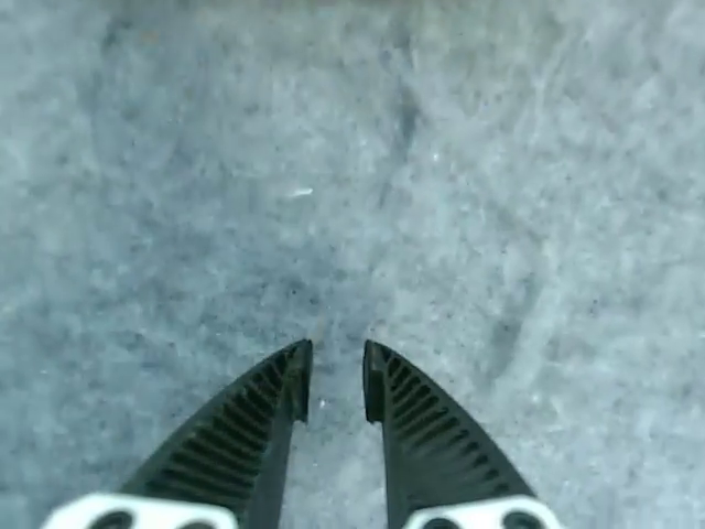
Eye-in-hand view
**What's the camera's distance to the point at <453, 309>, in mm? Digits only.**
138

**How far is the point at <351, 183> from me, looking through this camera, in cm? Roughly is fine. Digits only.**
14

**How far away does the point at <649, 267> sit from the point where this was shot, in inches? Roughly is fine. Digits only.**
6

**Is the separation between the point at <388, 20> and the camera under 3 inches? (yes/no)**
No

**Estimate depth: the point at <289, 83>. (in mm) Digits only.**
143

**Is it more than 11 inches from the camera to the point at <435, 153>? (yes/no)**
No

